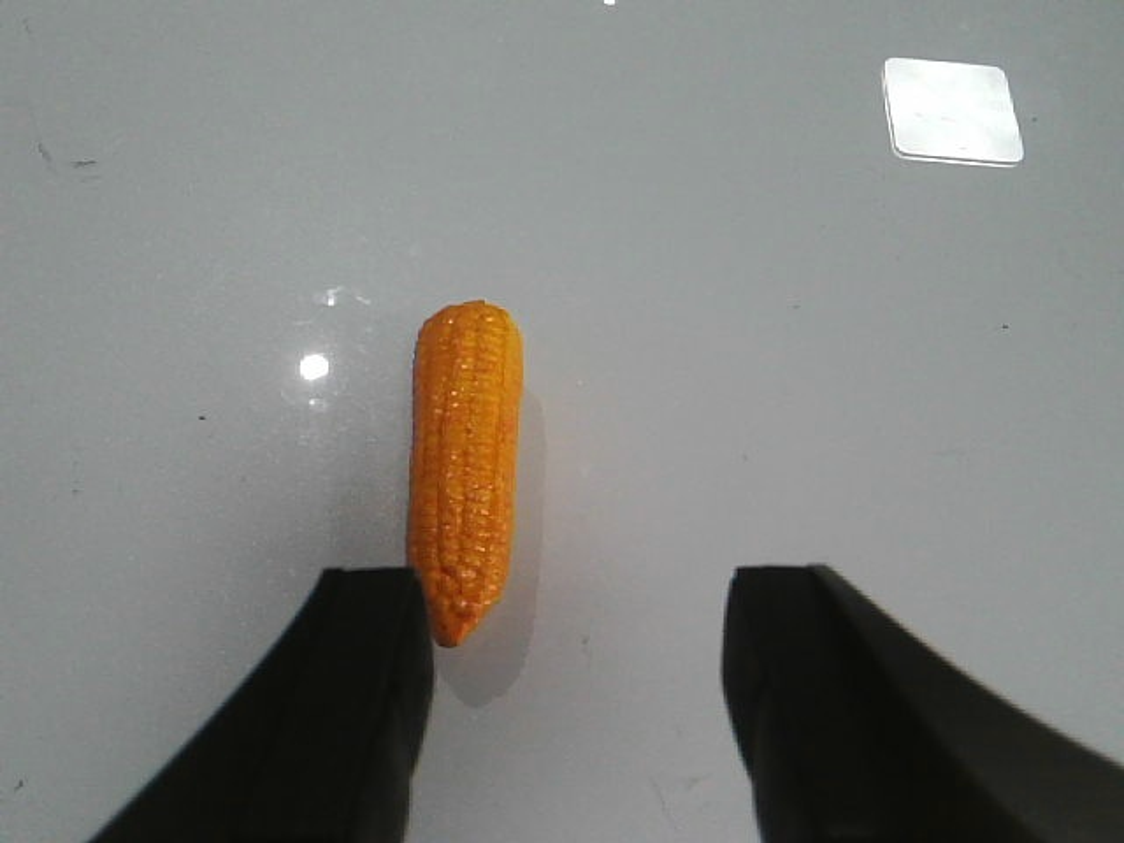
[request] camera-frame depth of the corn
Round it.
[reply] Somewhere near 13 inches.
